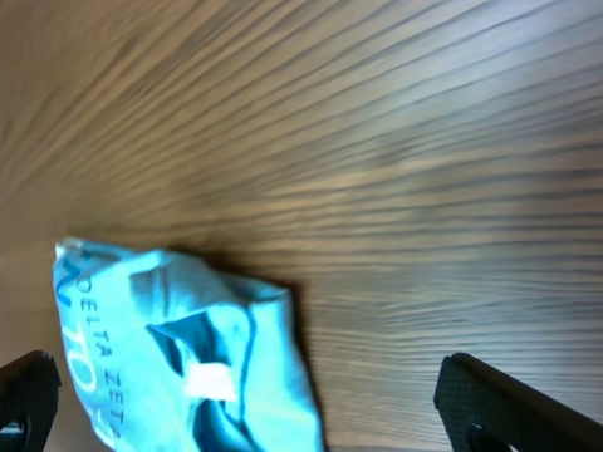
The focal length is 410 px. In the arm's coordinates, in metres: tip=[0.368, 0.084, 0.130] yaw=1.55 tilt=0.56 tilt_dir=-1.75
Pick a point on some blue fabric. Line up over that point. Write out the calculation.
Blue fabric: pixel (160, 315)
Spot straight below the gripper: (393, 216)
Gap right in the image: about -0.113 m
Gap up in the image: about -0.067 m
Image right, in the arm's axes = (cos(yaw), sin(yaw)) = (cos(1.55), sin(1.55)) = (0.021, 1.000)
Image up, in the arm's axes = (-sin(yaw), cos(yaw)) = (-1.000, 0.021)
Move = gap right * image right + gap up * image up = -0.113 * (0.021, 1.000) + (-0.067) * (-1.000, 0.021) = (0.065, -0.114) m
Target = tip + move = (0.368, 0.084) + (0.065, -0.114) = (0.433, -0.030) m
Distance to move = sqrt(0.065^2 + (-0.114)^2) = 0.131 m
Lined up already (within 0.02 m)? 0.131 >= 0.02, so no
